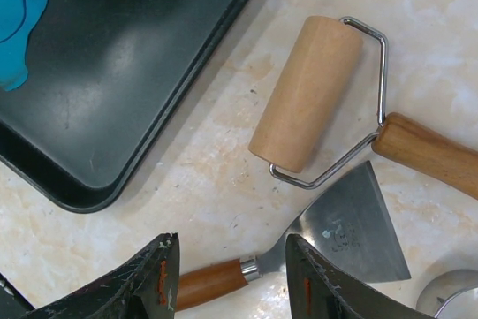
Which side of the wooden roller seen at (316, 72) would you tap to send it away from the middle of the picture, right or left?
Left.
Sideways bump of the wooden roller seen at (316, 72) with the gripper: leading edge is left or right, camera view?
Right.
